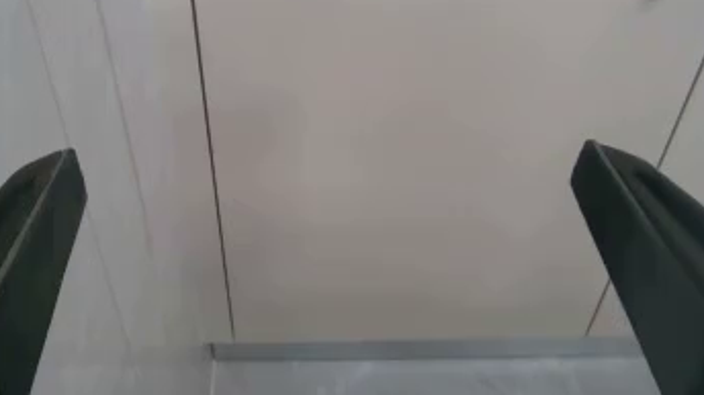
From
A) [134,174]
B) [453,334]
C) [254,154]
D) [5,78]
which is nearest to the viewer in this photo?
[5,78]

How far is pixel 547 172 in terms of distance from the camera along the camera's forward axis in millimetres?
620

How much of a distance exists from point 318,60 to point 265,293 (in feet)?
0.940

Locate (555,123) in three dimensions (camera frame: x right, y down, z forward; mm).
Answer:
(169, -62, 582)

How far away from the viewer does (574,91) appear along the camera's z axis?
22.08 inches

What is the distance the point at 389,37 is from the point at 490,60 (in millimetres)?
82

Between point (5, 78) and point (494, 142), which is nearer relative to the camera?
point (5, 78)

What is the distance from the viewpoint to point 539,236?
26.66 inches

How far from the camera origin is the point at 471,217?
651 millimetres

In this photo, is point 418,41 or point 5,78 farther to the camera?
point 418,41

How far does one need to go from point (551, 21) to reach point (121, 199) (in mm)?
338

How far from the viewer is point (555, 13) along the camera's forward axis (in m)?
0.511

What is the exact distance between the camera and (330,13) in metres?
0.491

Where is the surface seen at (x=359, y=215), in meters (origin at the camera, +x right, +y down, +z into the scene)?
(0.005, 0.017, 0.636)

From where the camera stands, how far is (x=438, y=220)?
0.650m

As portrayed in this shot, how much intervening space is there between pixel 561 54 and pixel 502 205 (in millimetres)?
161

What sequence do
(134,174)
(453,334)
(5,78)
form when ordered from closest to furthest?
(5,78), (134,174), (453,334)

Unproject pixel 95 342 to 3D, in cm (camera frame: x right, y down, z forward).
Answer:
(-13.3, 7.5, 33.5)

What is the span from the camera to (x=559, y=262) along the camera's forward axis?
0.706m

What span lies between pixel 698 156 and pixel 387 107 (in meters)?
0.292

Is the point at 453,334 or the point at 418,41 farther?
the point at 453,334

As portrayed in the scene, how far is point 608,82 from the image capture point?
0.560m

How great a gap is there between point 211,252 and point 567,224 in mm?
346
